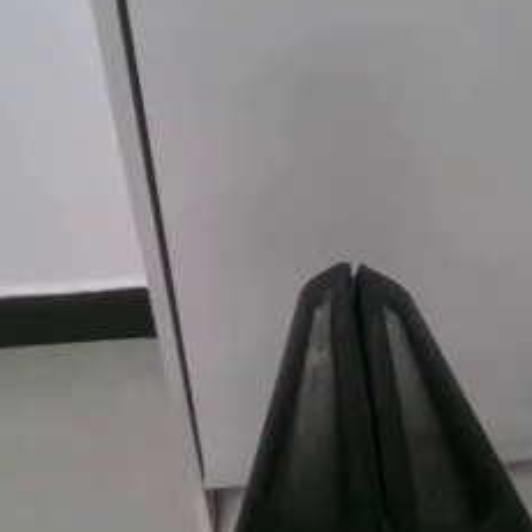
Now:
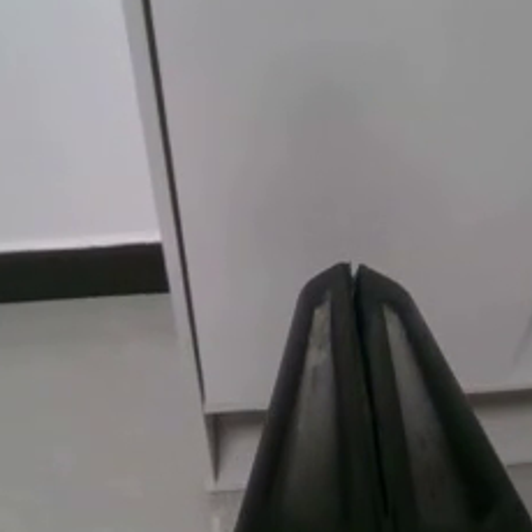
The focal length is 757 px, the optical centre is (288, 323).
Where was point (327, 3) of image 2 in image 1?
[342, 79]
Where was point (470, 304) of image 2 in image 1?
[495, 383]
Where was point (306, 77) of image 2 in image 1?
[317, 158]
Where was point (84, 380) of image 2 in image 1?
[75, 435]
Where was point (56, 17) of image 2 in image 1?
[42, 56]
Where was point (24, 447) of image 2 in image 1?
[10, 510]
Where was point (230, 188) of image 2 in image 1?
[229, 273]
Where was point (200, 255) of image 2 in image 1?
[195, 341]
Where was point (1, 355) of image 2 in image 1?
out of view
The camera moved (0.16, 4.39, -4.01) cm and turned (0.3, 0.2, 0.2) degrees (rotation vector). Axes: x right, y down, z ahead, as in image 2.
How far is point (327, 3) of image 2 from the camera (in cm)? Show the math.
In image 1: (342, 79)
Lens distortion: small
Corrected for the turn = (342, 79) rotated by (-0.3, -0.2, -0.2) degrees = (338, 83)
Parallax in y = 83 - 3 = 80 px
Pixels from centre = 83 - 323 = -240 px
Depth = (focal length · move down - pixels from centre · move ahead) / parallax = (757 · 4.39 - (-240) · (-4.01)) / 80 = (3323.23 - 962.4) / 80 = 2360.83 / 80 = 29.5 cm
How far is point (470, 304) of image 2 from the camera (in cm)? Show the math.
In image 1: (495, 383)
Lens distortion: small
Corrected for the turn = (495, 383) rotated by (-0.3, -0.2, -0.2) degrees = (492, 386)
Parallax in y = 386 - 304 = 82 px
Pixels from centre = 386 - 323 = 63 px
Depth = (focal length · move down - pixels from centre · move ahead) / parallax = (757 · 4.39 - 63 · (-4.01)) / 82 = (3323.23 - (-252.63)) / 82 = 3575.86 / 82 = 43.6 cm
